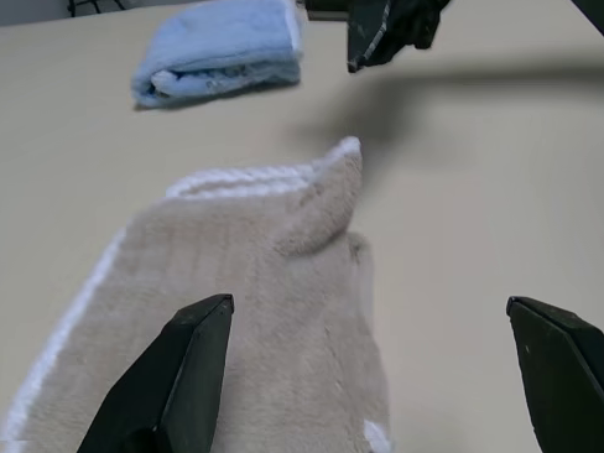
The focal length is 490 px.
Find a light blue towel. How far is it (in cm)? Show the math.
Pixel: (229, 45)
Edge pixels: (143, 61), (299, 33)
Apparent size = sqrt((299 - 143)^2 + (61 - 33)^2) = 158 px
Real size: about 13.2 cm
Distance from the camera = focal length * real size / apparent size = 490 * 13.2 / 158 = 40.9 cm
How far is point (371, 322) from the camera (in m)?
0.23
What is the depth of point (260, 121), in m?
0.38
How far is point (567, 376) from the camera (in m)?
0.10
